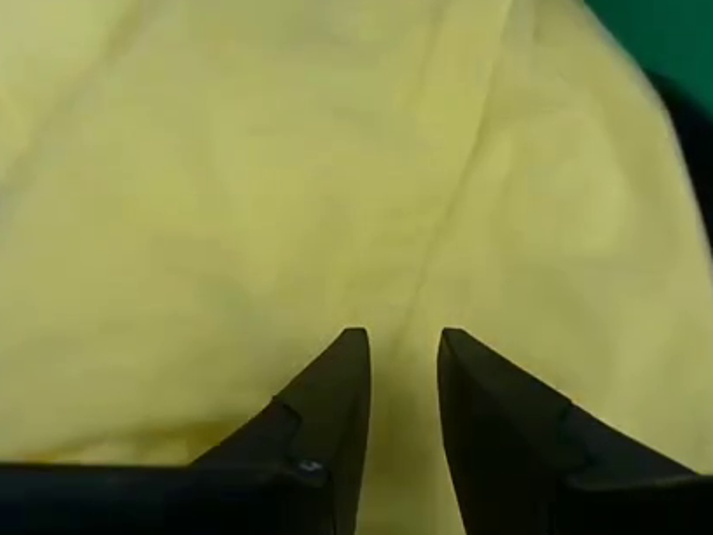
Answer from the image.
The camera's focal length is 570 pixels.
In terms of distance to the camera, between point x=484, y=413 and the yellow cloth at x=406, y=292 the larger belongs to the yellow cloth at x=406, y=292.
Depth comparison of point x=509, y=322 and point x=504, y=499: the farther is point x=509, y=322.
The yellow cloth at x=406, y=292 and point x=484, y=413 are 6.0 cm apart.
